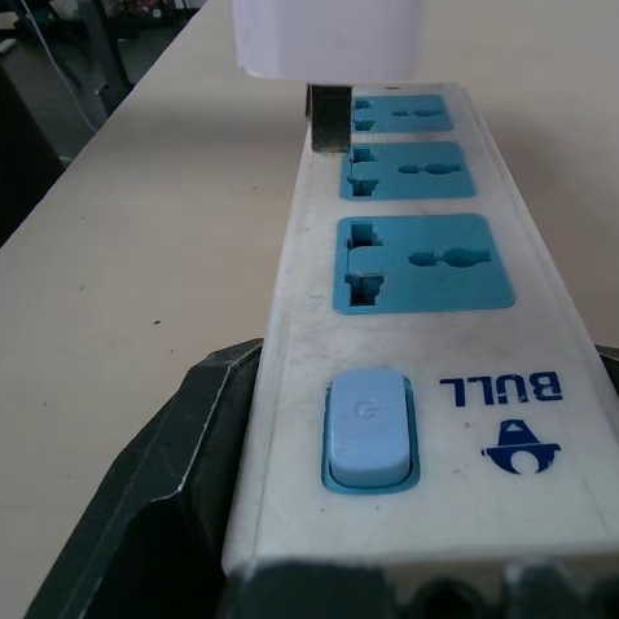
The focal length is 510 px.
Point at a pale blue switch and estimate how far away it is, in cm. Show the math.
Position in the image: (369, 444)
Edges: (364, 369), (371, 487)
Span in the image = sqrt((371 - 364)**2 + (487 - 369)**2) = 118 px
Physical span ~ 1.6 cm
Depth = focal length * physical span / span in the image = 510 * 1.6 / 118 = 6.9 cm
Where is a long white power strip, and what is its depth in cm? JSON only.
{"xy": [505, 380], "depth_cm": 7.4}
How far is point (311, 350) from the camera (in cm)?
8.0
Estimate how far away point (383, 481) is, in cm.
6.3
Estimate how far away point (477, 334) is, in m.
0.08
